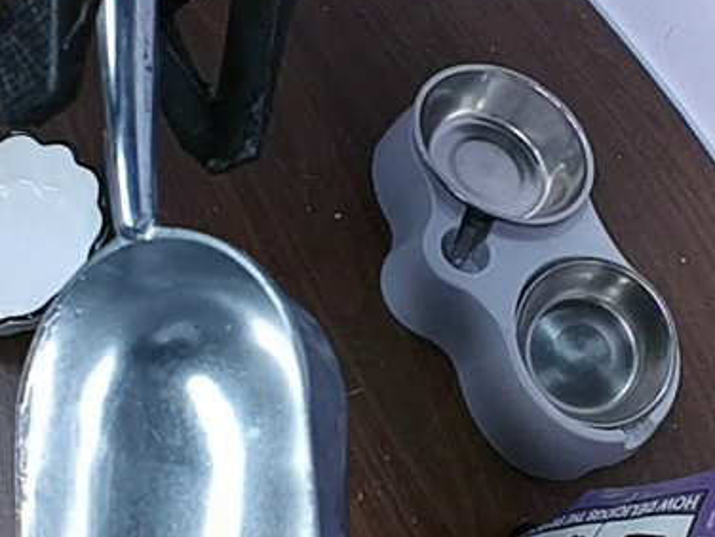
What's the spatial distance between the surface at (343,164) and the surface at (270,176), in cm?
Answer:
5.6 centimeters.
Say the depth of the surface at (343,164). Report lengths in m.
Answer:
0.481 meters.
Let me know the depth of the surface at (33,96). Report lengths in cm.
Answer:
8.7 centimeters.
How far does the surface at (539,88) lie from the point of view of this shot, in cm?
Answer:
47.4 centimeters.
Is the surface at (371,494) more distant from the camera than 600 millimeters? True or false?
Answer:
False.
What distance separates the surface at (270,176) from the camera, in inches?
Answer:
18.2 inches.
